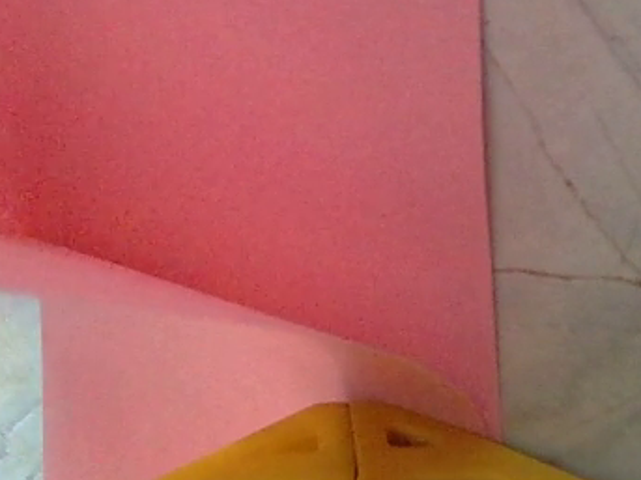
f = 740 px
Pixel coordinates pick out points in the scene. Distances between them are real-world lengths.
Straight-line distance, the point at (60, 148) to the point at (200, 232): 29 millimetres.
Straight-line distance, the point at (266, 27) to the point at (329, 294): 30 millimetres.
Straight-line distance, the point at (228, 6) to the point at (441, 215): 28 millimetres.
